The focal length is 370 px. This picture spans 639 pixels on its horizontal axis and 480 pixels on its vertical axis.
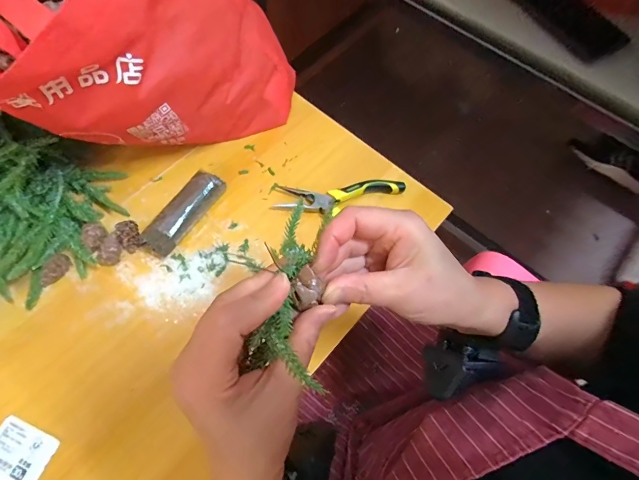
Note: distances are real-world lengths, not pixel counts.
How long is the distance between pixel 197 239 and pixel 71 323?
0.153 m

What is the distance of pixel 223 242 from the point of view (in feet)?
1.420

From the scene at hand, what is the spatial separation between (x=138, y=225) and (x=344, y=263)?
0.294 m

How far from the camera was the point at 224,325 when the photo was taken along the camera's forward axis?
0.170 meters

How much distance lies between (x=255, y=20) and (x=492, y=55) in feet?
1.151

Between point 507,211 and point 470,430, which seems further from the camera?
point 507,211

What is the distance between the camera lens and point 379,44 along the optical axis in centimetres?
71.6

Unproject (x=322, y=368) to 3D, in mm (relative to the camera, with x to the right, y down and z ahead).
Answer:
(3, 163, 476)

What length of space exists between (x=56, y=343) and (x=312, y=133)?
1.248ft

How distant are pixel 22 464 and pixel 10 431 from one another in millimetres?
33

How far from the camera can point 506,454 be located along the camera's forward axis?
223 millimetres

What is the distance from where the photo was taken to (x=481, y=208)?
3.617 feet

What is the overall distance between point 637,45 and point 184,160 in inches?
25.92

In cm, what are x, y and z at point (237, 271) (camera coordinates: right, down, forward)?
(-9.2, 3.5, 41.9)

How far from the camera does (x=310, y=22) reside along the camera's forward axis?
0.794m

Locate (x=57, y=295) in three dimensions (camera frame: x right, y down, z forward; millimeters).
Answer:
(-281, 60, 401)

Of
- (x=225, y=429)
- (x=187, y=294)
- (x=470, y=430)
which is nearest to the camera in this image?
(x=225, y=429)

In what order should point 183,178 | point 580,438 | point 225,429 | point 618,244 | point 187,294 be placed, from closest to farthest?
point 225,429 < point 580,438 < point 187,294 < point 183,178 < point 618,244

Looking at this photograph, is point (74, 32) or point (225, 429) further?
point (74, 32)

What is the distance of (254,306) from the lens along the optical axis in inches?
7.18

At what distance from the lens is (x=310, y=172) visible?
0.476m

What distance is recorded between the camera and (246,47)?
0.434 m

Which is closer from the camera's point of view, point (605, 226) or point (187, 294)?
point (187, 294)
